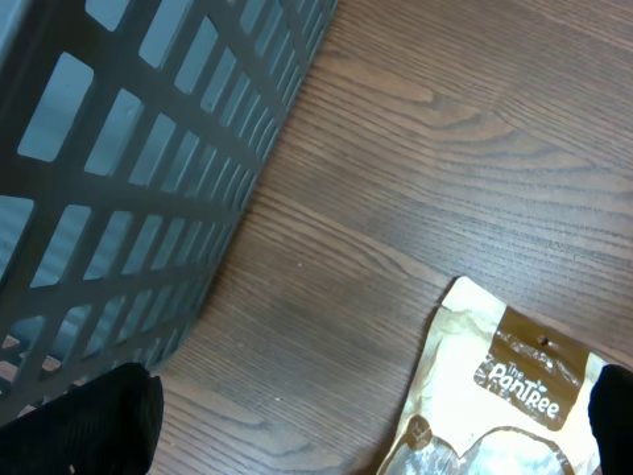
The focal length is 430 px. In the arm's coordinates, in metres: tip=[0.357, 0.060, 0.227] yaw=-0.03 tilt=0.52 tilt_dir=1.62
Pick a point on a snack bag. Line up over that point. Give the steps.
Snack bag: pixel (495, 420)
Going straight down, the gripper lands at: (373, 300)
Offset right in the picture ~ 0.086 m
Offset up in the picture ~ -0.081 m
Picture right, in the arm's axes = (cos(yaw), sin(yaw)) = (cos(-0.03), sin(-0.03)) = (1.000, -0.030)
Picture up, in the arm's axes = (-sin(yaw), cos(yaw)) = (0.030, 1.000)
Move = offset right * picture right + offset up * picture up = 0.086 * (1.000, -0.030) + (-0.081) * (0.030, 1.000) = (0.084, -0.084) m
New position = tip + move = (0.357, 0.060) + (0.084, -0.084) = (0.441, -0.024) m
Distance to move = sqrt(0.084**2 + (-0.084)**2) = 0.119 m
Lined up before moving (within 0.02 m)? 0.119 >= 0.02, so no
